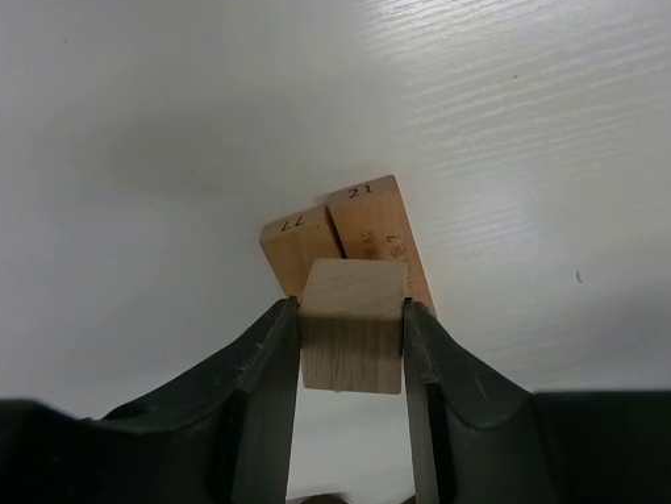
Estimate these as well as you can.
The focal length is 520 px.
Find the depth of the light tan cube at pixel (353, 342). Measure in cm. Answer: ~14.1 cm.
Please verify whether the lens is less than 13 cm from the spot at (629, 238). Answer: Nope.
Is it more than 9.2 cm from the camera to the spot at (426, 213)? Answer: Yep.
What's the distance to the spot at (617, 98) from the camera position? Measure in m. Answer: ~0.170 m.
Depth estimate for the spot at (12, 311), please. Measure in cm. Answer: ~20.8 cm.
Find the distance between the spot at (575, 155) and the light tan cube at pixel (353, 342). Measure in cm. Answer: ~10.8 cm.
